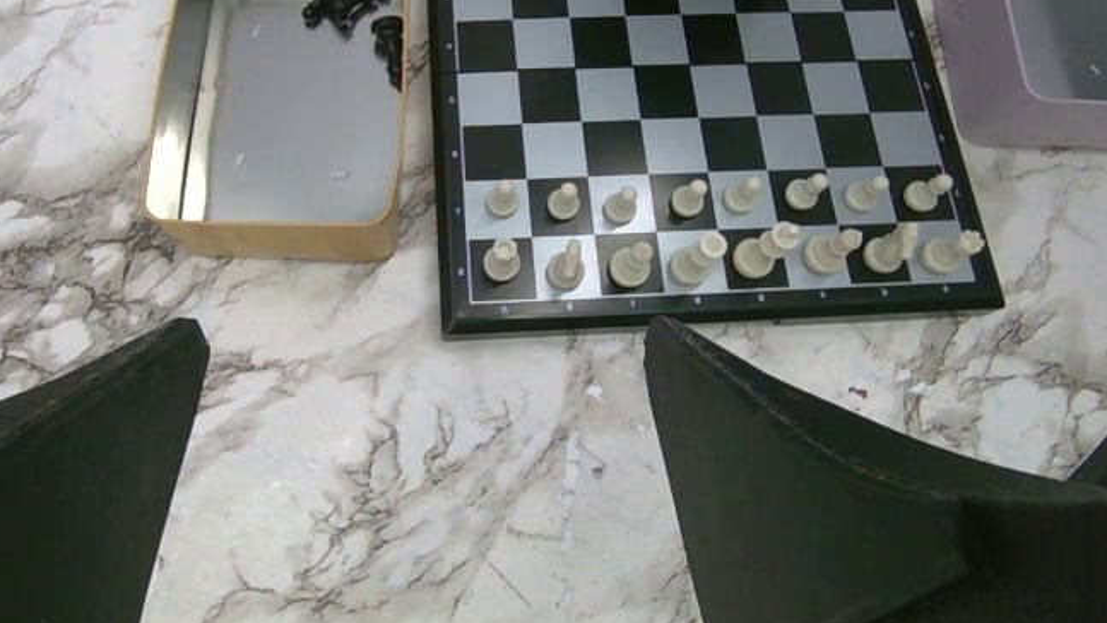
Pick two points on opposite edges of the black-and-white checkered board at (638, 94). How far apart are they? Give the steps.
Physical span ≈ 27.8 cm
Endpoints: (434, 104), (937, 81)
Span in the image = √((937 − 434)² + (104 − 81)²) = 504 px
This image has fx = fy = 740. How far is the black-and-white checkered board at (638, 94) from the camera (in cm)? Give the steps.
Distance from the camera = focal length × physical span / span in the image = 740 × 27.8 / 504 = 40.8 cm
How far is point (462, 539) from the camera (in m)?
0.342
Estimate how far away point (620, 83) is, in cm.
40.0
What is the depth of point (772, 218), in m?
0.378
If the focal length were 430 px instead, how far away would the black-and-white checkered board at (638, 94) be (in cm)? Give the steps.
Distance from the camera = focal length × physical span / span in the image = 430 × 27.8 / 504 = 23.7 cm
